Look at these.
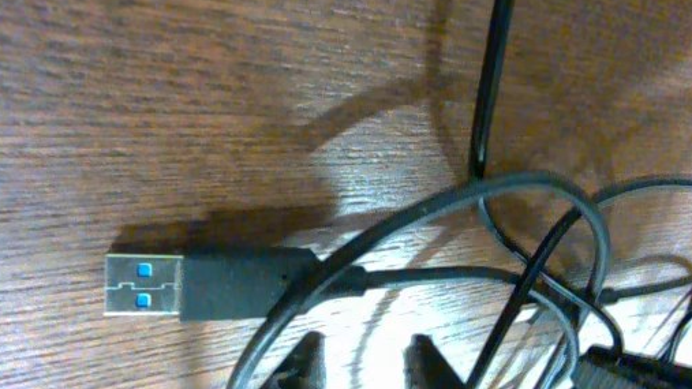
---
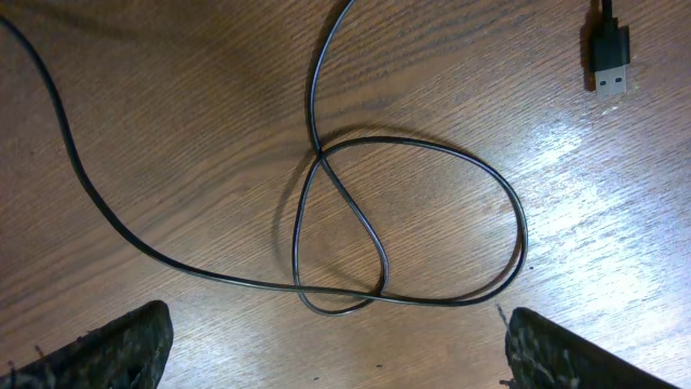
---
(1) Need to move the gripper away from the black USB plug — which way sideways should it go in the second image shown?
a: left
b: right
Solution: a: left
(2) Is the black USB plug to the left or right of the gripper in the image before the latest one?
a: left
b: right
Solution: a: left
